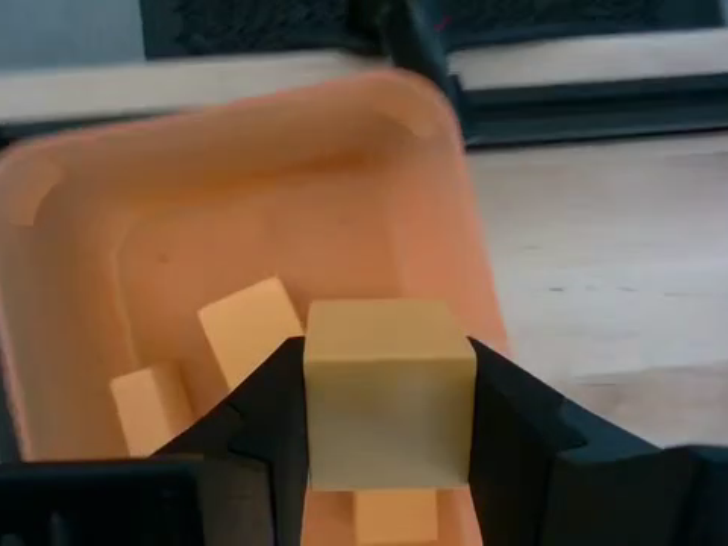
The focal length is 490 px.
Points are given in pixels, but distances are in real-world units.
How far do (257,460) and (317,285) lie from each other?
0.134 meters

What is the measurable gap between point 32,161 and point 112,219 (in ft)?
0.160

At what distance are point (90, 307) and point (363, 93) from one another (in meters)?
0.116

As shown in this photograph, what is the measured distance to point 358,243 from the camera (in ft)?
0.639

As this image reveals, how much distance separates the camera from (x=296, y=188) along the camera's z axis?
0.192 m

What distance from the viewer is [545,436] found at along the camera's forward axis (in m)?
0.066

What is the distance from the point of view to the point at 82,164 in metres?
0.141

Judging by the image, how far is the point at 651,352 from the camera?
20.9cm

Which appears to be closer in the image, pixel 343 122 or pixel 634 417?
pixel 343 122

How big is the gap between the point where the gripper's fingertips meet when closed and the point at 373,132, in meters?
0.086

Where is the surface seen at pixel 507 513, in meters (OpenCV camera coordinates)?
(0.022, 0.037, 0.076)

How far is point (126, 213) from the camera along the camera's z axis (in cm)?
17.9

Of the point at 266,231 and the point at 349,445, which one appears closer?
the point at 349,445

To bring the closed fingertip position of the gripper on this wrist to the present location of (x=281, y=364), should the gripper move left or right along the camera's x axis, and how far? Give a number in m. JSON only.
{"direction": "left", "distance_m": 0.018}

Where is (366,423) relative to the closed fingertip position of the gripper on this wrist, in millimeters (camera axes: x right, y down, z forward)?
(-2, 7, -22)

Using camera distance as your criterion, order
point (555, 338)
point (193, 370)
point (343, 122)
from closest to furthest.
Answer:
point (343, 122), point (193, 370), point (555, 338)

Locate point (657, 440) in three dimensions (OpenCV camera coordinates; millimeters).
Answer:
(119, 68, 207)

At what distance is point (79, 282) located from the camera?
160 millimetres

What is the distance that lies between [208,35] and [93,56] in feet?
0.156

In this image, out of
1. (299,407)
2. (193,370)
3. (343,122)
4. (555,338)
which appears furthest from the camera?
(555,338)

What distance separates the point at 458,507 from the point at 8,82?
241 mm

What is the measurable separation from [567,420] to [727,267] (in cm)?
19.3

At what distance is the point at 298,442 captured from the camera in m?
0.084

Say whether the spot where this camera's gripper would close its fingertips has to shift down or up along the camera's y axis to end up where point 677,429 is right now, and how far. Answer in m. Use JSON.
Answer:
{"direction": "down", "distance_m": 0.044}

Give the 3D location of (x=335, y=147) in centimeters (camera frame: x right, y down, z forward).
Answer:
(-1.0, -4.3, 17.1)

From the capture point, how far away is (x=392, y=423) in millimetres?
88

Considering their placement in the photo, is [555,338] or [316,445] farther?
[555,338]
